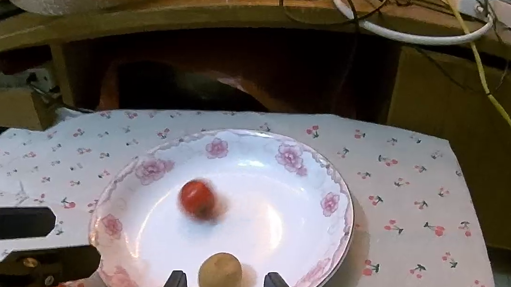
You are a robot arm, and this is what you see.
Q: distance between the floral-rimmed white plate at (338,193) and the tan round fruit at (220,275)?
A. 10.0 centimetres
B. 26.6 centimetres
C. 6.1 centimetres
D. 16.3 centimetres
A.
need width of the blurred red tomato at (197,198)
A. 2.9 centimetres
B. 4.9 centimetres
A.
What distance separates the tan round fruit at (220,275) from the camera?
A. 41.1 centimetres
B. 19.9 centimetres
B.
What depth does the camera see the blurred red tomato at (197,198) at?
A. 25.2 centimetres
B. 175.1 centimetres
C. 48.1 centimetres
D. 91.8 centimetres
A.
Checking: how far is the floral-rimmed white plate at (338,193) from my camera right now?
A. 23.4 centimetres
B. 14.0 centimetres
A.
